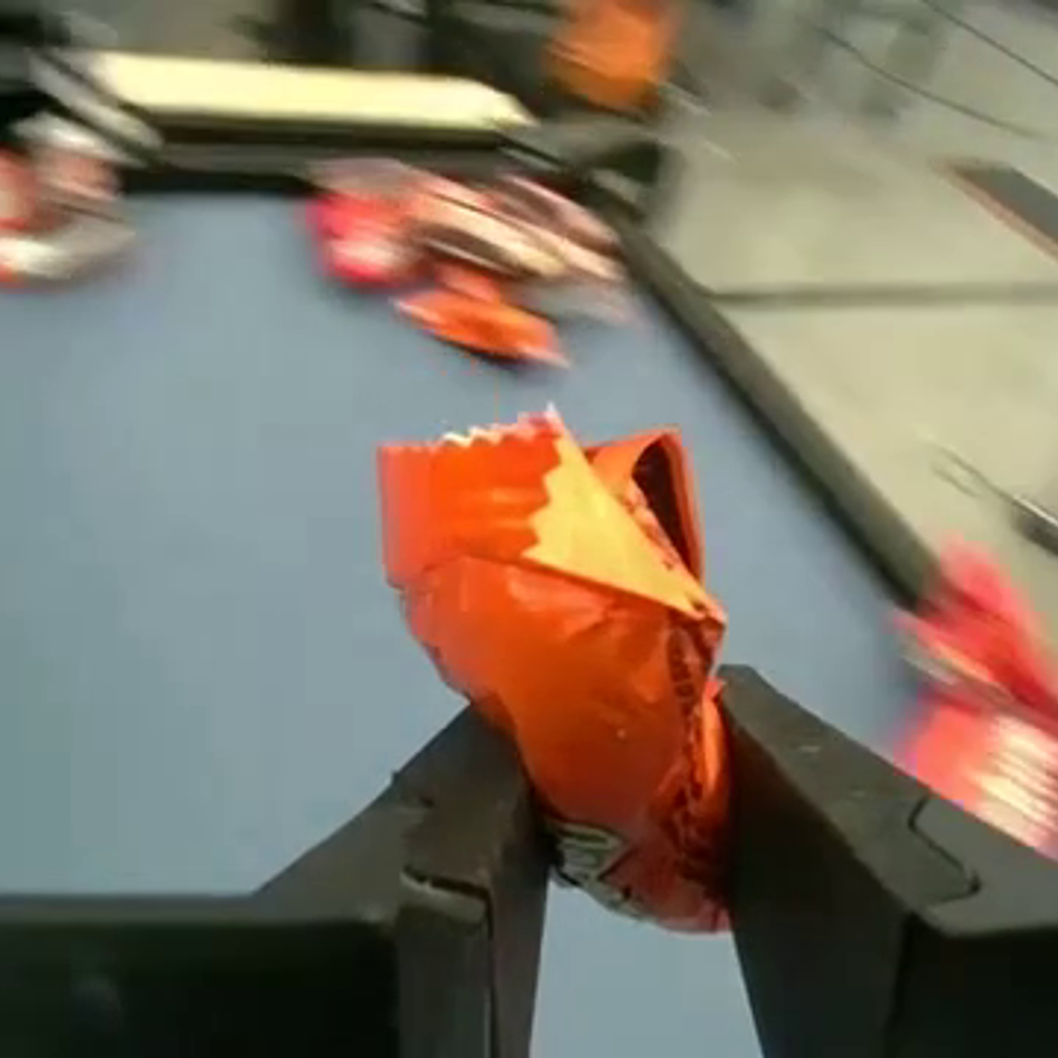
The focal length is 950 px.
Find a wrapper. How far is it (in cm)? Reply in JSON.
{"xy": [545, 545], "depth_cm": 8.0}
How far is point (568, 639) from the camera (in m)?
0.080
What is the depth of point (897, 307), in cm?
264.3
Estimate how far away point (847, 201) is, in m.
3.089
